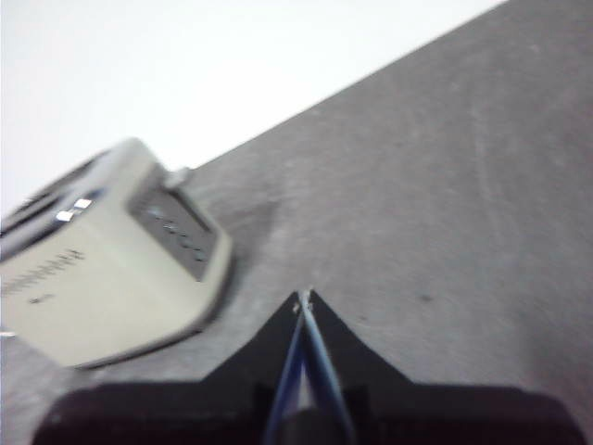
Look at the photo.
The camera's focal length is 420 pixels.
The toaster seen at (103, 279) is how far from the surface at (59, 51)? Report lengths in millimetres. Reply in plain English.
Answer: A straight line from the surface at (59, 51) to the toaster seen at (103, 279) would be 573 millimeters long.
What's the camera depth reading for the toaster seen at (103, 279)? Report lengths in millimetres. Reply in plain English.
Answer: The toaster seen at (103, 279) lies at roughly 385 millimeters from the camera.
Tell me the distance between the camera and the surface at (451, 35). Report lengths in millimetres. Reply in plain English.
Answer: The camera is separated from the surface at (451, 35) by 671 millimeters.
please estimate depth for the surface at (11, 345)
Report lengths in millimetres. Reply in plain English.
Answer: The surface at (11, 345) is at a depth of 695 millimeters.
